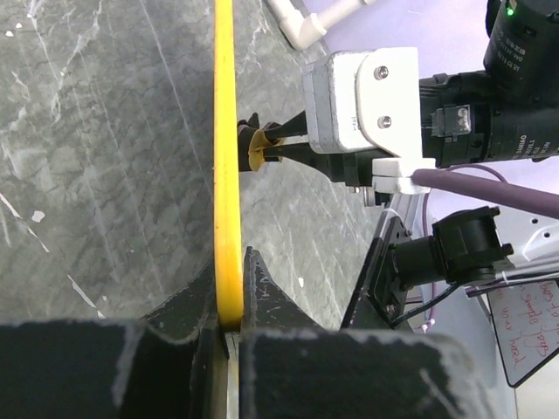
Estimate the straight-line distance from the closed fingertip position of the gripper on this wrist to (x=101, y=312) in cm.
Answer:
12.0

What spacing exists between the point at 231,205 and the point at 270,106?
1.234 feet

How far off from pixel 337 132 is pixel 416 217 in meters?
0.602

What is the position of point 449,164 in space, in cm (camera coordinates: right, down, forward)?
(10.6, -2.8, 24.1)

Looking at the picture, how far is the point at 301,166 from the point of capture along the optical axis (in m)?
0.453

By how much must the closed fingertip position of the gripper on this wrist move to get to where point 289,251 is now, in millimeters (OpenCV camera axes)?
(24, 24, 231)

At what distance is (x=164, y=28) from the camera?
344 millimetres

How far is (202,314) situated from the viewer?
8.1 cm

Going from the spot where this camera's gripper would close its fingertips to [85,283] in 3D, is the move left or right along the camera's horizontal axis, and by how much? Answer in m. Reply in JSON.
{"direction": "left", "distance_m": 0.099}

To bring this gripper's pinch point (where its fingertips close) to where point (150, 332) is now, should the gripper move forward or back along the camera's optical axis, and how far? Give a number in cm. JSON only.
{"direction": "back", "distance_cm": 11.2}

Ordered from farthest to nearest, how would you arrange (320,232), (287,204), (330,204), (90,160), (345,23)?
(345,23) > (330,204) > (320,232) > (287,204) > (90,160)

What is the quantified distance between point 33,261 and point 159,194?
0.100 meters

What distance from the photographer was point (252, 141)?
0.952 ft

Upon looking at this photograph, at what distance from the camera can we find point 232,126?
99 mm

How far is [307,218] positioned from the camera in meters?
0.427

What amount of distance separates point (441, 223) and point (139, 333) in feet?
1.661

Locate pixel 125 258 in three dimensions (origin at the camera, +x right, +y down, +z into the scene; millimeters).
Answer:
(-100, 32, 239)

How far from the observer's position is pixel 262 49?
1.564ft

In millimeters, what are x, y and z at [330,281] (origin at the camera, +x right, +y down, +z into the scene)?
(56, 80, 421)

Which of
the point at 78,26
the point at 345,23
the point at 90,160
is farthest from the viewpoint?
the point at 345,23

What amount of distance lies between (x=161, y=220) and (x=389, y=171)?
17.5 centimetres

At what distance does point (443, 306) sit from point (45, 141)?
2.141 feet

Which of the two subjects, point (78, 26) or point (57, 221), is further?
point (78, 26)

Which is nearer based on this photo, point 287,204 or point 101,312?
point 101,312

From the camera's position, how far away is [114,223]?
0.791ft

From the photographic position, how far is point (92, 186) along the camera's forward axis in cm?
23.7

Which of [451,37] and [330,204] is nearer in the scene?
[330,204]
